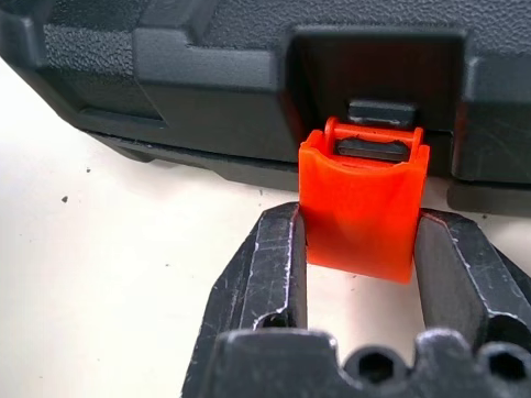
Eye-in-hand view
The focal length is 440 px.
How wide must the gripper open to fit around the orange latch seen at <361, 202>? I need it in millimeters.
28 mm

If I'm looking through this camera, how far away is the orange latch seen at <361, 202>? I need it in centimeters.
9.6 cm

